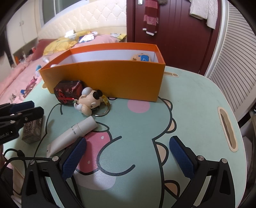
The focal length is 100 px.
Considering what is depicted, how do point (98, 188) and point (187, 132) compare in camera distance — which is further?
point (187, 132)

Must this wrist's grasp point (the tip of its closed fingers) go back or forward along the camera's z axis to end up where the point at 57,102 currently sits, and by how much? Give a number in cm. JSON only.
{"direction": "forward", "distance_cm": 3.6}

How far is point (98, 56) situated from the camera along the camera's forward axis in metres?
0.228

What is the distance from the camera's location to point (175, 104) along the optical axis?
0.511 ft

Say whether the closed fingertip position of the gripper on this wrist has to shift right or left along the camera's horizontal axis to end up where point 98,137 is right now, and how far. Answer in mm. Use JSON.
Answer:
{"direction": "left", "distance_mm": 39}

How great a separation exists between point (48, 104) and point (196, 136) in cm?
28.0

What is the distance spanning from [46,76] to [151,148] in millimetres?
228

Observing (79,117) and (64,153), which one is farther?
(79,117)

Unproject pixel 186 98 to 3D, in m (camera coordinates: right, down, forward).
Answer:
(0.113, -0.019, 0.164)

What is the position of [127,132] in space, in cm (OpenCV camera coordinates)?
(0.0, 3.1, 12.4)

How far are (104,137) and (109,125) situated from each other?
18mm

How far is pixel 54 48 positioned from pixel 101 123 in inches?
41.63

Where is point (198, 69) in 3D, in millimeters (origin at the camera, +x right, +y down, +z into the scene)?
(662, -373, 696)

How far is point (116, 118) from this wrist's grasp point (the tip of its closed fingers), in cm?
3.0

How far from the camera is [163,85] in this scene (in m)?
0.191

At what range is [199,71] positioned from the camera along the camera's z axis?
0.703 metres

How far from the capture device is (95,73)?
13.1 centimetres

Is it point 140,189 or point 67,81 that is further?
point 67,81

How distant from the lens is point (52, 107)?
15.5 cm

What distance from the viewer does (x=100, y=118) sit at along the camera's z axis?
0.457 feet

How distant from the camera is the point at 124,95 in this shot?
0.156 metres

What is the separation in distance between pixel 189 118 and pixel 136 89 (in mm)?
97

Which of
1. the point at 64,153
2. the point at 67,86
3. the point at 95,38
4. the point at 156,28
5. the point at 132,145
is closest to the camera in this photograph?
the point at 64,153

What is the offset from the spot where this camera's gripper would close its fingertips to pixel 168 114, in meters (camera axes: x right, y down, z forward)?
(0.060, -0.027, 0.012)

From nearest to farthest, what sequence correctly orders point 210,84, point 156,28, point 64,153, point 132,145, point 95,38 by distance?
1. point 64,153
2. point 132,145
3. point 210,84
4. point 156,28
5. point 95,38

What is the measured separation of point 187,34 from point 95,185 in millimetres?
966

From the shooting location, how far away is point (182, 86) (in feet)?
0.624
